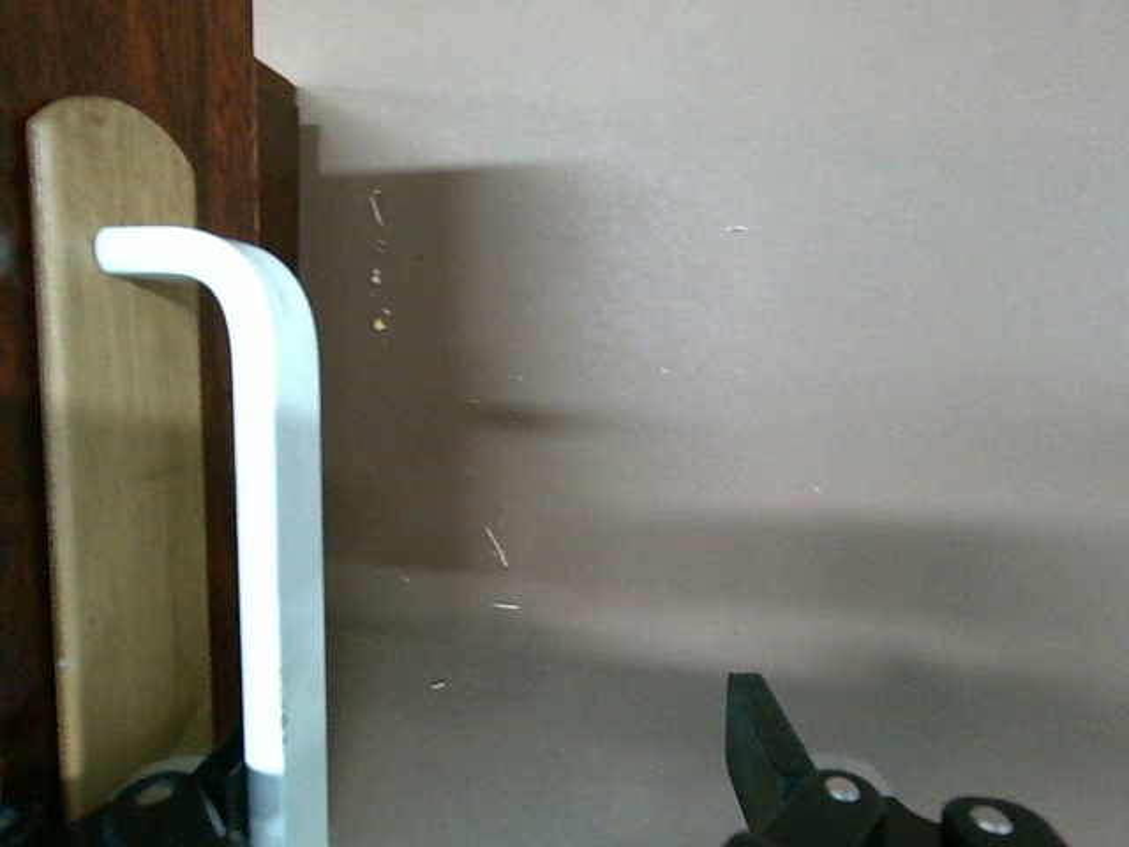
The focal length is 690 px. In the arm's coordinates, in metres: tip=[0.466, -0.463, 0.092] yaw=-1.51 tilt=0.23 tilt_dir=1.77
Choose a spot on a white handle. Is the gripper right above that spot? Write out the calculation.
White handle: pixel (265, 304)
Where the gripper would land: (603, 561)
Offset right in the picture: about -0.025 m
Offset up in the picture: about 0.089 m
Picture right, in the arm's axes = (cos(yaw), sin(yaw)) = (cos(-1.51), sin(-1.51)) = (0.061, -0.998)
Picture up, in the arm's axes = (-sin(yaw), cos(yaw)) = (0.998, 0.061)
Move = offset right * picture right + offset up * picture up = -0.025 * (0.061, -0.998) + 0.089 * (0.998, 0.061) = (0.087, 0.030) m
Goal = tip + move = (0.466, -0.463) + (0.087, 0.030) = (0.553, -0.433) m
Distance to move = sqrt(0.087^2 + 0.030^2) = 0.092 m
Lined up (within 0.02 m)? 0.092 >= 0.02, so no
